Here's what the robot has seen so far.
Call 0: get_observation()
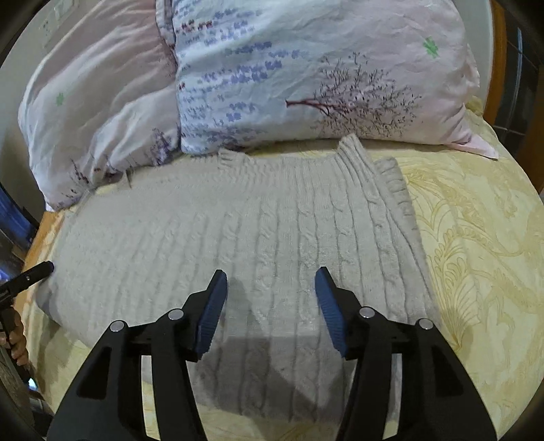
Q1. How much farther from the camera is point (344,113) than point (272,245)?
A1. 3.9 cm

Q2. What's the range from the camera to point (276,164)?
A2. 20.4 cm

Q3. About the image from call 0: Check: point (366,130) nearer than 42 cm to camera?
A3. yes

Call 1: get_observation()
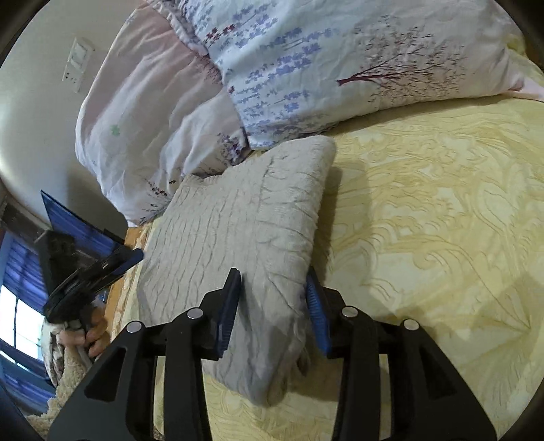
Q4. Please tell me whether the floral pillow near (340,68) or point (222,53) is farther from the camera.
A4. point (222,53)

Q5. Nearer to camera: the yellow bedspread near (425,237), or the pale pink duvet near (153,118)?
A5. the yellow bedspread

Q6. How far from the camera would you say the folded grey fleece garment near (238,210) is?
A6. 18.0 cm

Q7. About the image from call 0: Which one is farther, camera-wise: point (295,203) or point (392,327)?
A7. point (295,203)

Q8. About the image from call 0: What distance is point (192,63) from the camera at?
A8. 17.1 cm

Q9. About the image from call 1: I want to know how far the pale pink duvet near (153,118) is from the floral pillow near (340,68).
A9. 27.9 cm

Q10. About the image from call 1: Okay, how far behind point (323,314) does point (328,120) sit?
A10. 12.0 cm

